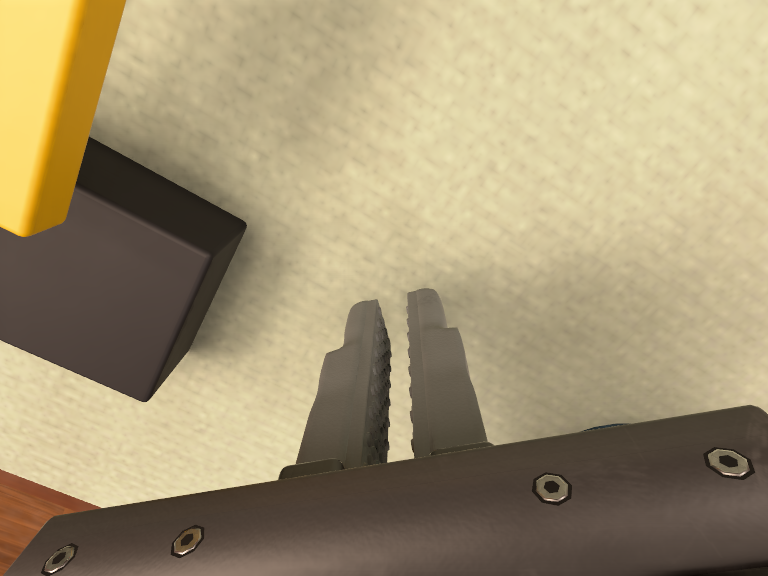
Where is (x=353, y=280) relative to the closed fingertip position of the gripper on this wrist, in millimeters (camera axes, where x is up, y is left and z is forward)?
(14, 18, 21)

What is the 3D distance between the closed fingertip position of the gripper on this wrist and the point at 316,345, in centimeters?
5.1

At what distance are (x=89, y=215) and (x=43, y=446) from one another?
0.528ft

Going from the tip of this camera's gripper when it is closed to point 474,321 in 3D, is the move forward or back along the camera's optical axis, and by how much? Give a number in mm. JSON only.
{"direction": "forward", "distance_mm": 28}

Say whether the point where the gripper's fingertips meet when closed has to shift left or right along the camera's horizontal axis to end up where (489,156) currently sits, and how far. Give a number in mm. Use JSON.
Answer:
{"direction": "right", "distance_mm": 32}

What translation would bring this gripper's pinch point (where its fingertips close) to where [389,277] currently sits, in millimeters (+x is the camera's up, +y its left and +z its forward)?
(15, 3, 20)

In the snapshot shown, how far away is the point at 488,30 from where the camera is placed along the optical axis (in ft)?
0.44

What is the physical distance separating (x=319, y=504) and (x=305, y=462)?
27 mm

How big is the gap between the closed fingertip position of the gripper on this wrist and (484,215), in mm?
51

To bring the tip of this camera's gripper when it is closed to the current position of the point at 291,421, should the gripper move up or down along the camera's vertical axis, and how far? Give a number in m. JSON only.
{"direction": "down", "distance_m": 0.053}

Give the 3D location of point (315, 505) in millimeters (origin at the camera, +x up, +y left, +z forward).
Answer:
(-31, 10, 61)

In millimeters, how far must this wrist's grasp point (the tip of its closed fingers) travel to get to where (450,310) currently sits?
34

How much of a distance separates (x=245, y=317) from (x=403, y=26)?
0.409ft

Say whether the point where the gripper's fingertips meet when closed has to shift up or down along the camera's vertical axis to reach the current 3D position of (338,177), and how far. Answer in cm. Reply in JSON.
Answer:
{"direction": "up", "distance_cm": 5.1}

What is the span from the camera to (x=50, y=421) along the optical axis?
211 mm

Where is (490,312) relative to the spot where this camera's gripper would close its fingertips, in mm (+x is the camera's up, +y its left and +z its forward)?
(1, -39, 26)

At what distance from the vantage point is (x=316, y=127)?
0.15 m

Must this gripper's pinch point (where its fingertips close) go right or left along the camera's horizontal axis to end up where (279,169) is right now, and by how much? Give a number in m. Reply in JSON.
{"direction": "left", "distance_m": 0.043}

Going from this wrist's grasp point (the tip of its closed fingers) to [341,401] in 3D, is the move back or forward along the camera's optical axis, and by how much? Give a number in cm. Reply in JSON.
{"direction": "back", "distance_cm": 5.2}

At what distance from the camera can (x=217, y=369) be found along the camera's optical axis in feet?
0.64
